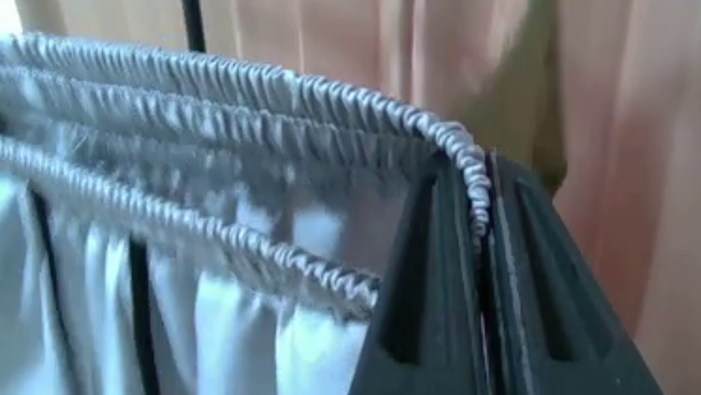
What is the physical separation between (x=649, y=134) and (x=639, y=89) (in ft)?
0.154

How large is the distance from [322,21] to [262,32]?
10.0 cm

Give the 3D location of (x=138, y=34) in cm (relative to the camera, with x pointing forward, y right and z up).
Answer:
(96.3, -31.6, 24.6)

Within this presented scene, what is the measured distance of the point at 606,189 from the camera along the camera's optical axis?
2.047ft

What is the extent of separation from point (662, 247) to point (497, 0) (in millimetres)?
311

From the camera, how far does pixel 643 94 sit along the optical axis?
0.562m

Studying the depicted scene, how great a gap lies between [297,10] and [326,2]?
42 mm

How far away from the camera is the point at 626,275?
2.130 ft

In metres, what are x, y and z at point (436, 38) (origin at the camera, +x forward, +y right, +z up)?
(0.665, 0.096, 0.175)

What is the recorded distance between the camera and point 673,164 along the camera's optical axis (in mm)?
572

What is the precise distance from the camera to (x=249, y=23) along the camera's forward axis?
820 mm

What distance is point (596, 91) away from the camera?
58.7 cm

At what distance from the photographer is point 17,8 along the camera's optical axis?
1.108 meters

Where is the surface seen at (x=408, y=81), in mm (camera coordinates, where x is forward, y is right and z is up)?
(711, 70, 135)

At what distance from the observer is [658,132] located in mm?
568

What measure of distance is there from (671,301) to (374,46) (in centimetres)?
44.5

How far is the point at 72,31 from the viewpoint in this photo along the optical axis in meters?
1.068

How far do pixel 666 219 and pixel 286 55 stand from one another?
50.0 centimetres
